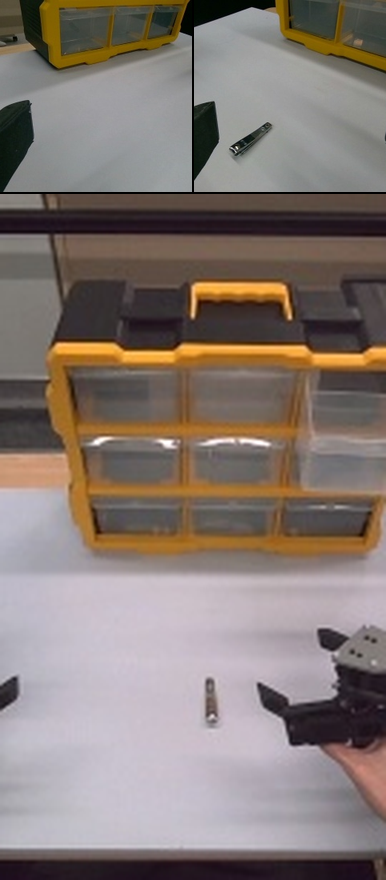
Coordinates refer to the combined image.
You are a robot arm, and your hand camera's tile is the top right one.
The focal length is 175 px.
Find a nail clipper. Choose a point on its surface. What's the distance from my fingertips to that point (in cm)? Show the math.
Where the fingertips would meet: pixel (299, 105), depth ≈ 11.2 cm
Nail clipper: pixel (250, 139), depth ≈ 20.2 cm
Ahead = object depth - fingertip depth = 20.2 - 11.2 = 9.0 cm
Right of the fingertips ≈ -5.0 cm
Down from the fingertips ≈ 4.4 cm
Distance = √(ahead² + right² + down²) = √(9.0² + (-5.0)² + 4.4²) = 11.2 cm
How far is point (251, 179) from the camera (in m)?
0.174
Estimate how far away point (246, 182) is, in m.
0.172
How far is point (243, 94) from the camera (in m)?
0.271
